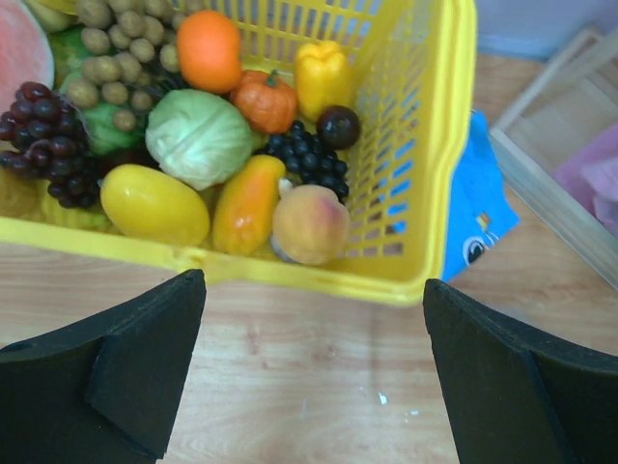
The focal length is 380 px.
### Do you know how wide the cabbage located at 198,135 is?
Best guess: 96 mm.

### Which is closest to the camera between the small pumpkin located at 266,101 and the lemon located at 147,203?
Closer: the lemon

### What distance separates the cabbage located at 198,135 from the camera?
Around 341 mm.

